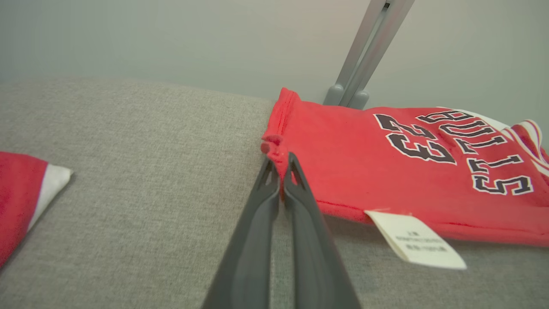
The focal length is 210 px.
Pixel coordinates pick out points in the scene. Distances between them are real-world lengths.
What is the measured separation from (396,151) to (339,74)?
1.196 ft

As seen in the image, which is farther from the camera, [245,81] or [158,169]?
[245,81]

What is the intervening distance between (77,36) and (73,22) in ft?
0.102

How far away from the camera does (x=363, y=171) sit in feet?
0.581

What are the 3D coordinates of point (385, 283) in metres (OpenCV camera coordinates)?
(0.072, 0.090, 0.133)

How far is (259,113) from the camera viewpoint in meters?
0.230

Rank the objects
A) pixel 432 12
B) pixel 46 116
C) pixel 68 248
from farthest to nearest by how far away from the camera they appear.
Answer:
pixel 432 12, pixel 46 116, pixel 68 248

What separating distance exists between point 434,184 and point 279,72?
42.1cm

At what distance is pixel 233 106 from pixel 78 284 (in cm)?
18.4

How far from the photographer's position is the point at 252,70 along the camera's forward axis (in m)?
0.518

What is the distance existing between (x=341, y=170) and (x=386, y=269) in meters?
0.075

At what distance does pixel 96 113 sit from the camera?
0.624ft

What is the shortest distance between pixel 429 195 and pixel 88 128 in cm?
29.8

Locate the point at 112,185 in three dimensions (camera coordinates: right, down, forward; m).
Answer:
(-0.117, 0.028, 0.147)

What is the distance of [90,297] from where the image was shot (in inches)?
4.14

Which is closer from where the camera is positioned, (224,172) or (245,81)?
(224,172)

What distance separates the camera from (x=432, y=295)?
0.435ft

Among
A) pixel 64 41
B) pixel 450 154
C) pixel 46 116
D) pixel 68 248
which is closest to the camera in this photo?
pixel 68 248

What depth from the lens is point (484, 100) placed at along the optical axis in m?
0.532

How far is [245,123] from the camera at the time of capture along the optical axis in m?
0.213

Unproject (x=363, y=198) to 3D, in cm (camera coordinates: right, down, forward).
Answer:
(6.6, 3.9, 15.8)

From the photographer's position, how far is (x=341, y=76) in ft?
1.702

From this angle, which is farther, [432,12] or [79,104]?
[432,12]
